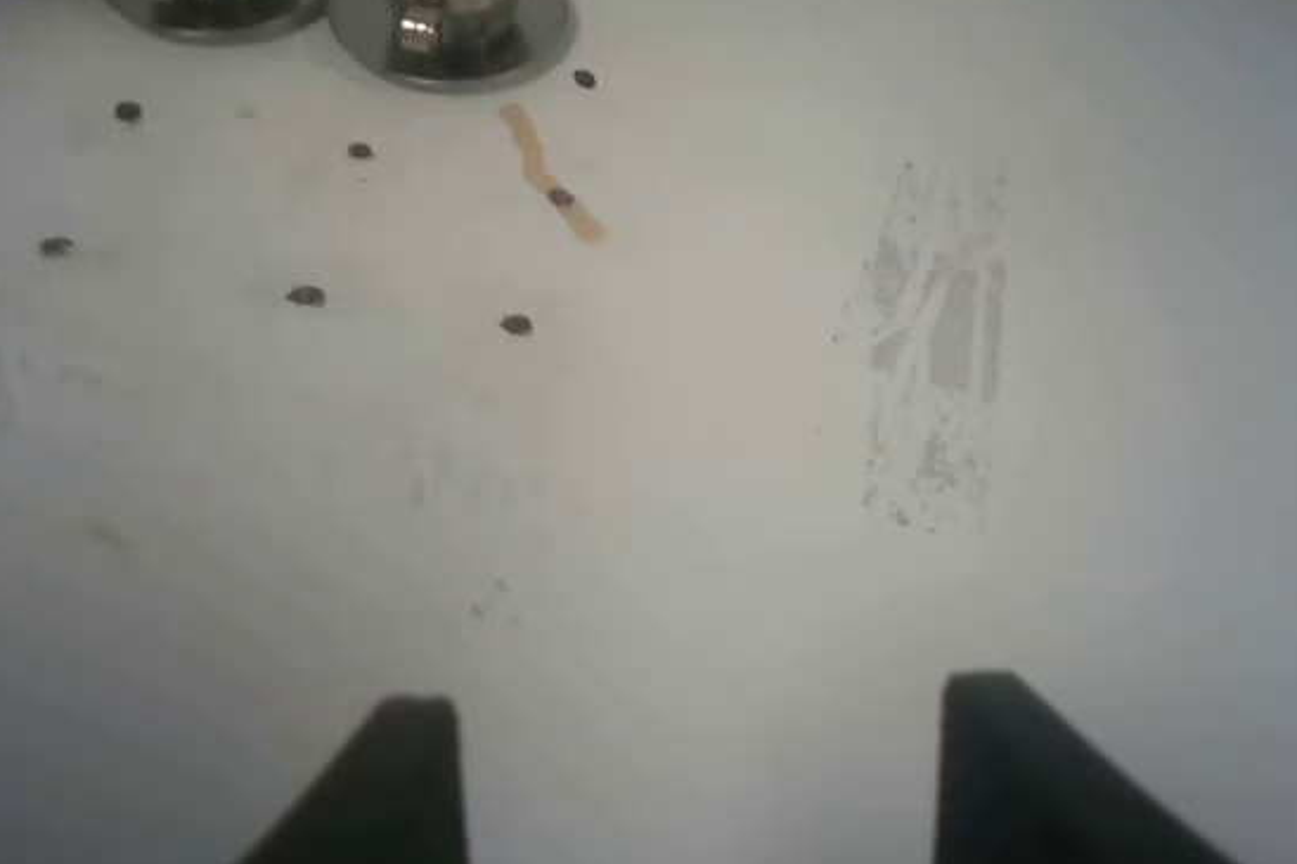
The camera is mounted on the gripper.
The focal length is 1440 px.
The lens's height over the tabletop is 37.1 cm.
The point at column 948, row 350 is 0.0 cm above the tabletop.
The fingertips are 25.9 cm off the tabletop.
